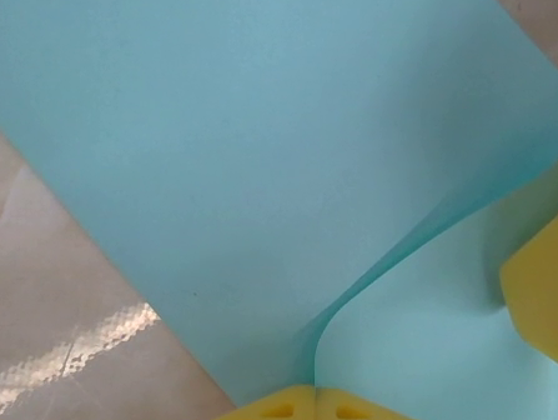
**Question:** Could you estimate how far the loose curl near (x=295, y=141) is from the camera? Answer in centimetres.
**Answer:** The depth is 10.0 cm.

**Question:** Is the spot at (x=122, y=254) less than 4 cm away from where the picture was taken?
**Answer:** No

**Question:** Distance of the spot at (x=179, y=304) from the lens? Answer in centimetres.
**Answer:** Its depth is about 9.6 cm.

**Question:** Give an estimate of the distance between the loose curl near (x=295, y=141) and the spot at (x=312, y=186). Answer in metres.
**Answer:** It's about 0.010 m.

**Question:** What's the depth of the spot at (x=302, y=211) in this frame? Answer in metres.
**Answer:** Depth: 0.099 m.

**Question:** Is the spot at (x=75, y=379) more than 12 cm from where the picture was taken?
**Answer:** No

